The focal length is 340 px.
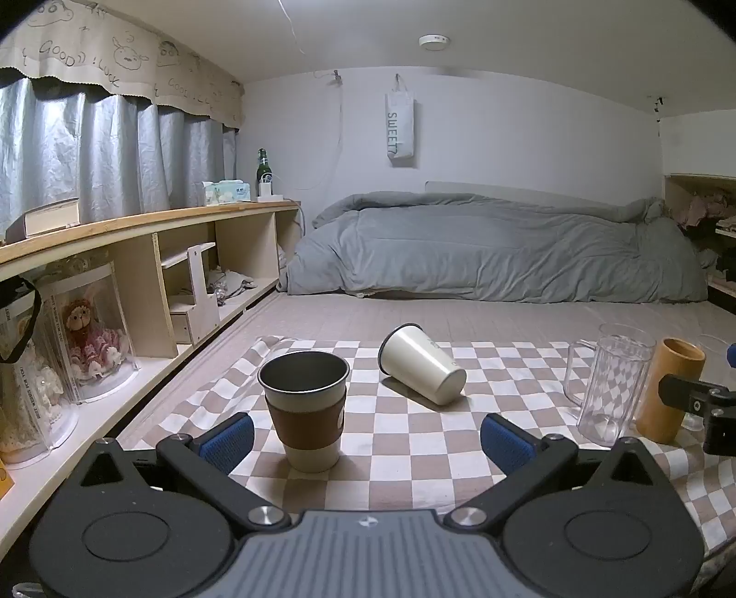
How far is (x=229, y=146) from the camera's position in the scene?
131.9 centimetres

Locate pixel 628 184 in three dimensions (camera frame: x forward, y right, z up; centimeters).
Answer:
(126.6, 135.4, 77.9)

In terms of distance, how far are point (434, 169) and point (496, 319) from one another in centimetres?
81.3

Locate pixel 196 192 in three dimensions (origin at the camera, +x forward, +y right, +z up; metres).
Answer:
(1.137, -0.670, 0.551)

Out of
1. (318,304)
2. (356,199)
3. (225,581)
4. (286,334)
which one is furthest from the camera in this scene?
(356,199)

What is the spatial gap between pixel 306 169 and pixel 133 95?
2.900 ft

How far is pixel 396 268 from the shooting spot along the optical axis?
1.120 meters

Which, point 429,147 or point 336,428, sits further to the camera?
point 429,147

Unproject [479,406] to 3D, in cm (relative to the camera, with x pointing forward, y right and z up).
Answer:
(42.1, 14.5, -9.4)

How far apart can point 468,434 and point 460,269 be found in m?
0.847

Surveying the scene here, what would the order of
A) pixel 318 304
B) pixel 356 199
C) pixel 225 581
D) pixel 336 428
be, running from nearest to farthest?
pixel 225 581 → pixel 336 428 → pixel 318 304 → pixel 356 199

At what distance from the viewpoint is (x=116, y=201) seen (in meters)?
0.695

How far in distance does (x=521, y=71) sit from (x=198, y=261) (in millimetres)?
1546

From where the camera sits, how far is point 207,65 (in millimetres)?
937

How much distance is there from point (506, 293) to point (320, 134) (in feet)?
3.465

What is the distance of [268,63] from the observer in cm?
107.8

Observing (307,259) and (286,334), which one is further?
(307,259)

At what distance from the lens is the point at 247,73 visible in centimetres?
115.0

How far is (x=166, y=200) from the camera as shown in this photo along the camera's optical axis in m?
0.913

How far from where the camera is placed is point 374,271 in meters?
1.122

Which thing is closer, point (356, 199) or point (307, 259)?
point (307, 259)

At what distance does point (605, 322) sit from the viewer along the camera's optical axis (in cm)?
89.4

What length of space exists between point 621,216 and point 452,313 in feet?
3.767
